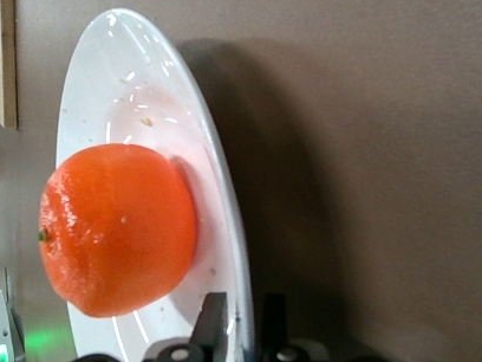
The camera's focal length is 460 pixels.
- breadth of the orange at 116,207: 6.1 cm.
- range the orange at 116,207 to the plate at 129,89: 7.6 cm.
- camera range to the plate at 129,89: 22.5 cm.
